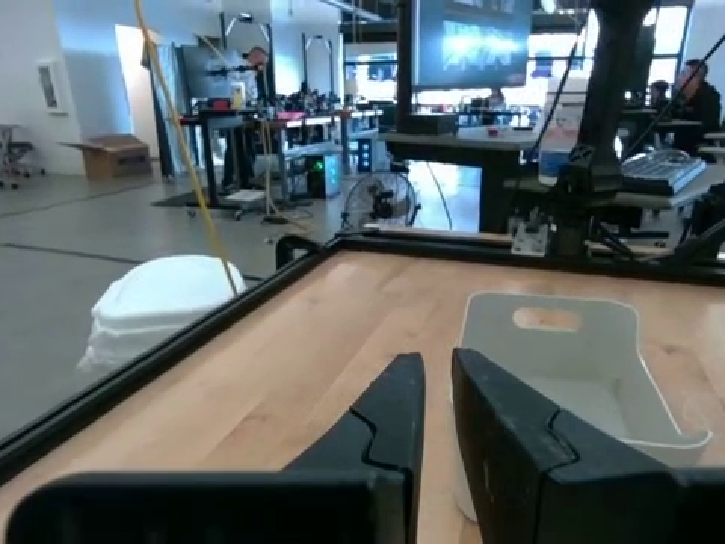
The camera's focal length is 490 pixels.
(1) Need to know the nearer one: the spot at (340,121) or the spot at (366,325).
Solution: spot at (366,325)
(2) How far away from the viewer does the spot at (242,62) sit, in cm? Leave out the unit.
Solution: 422.8
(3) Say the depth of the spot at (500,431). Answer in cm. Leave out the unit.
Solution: 7.2
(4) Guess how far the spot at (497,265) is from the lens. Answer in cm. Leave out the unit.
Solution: 74.9
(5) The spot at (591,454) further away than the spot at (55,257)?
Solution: No
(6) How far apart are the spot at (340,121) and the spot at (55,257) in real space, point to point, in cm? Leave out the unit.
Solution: 260.3
